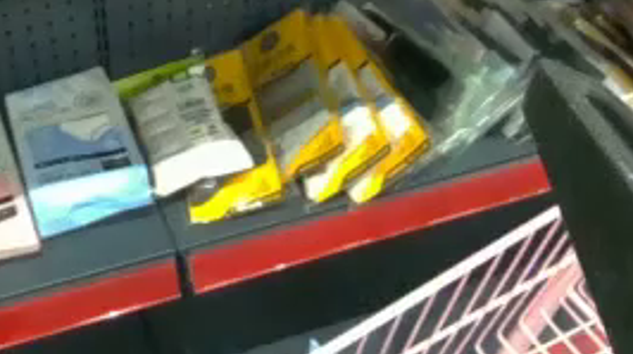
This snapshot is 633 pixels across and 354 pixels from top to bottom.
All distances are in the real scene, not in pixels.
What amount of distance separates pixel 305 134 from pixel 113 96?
8.31 inches

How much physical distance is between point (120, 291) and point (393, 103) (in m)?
0.336

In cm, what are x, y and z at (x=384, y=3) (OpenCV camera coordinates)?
(7.7, -21.1, 96.7)

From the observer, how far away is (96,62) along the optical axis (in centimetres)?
88.0

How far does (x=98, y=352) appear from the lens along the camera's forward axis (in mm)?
991

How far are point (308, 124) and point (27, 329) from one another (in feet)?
1.116

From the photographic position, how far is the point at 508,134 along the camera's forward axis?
0.874m

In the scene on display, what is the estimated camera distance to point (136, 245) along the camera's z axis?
2.418 ft

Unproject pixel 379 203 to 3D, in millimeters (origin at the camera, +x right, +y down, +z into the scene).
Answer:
(57, 26, 810)

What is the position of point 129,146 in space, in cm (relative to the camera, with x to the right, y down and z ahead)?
(-19.0, -2.9, 76.4)

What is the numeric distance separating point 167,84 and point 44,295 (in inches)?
10.62

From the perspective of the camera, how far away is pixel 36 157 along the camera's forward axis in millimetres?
743

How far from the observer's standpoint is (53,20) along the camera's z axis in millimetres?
824

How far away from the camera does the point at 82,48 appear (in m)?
0.864

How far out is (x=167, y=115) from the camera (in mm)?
795

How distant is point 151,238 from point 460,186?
32.4 centimetres

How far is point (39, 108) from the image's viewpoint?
0.789 m

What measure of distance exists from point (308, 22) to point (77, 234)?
1.164 feet
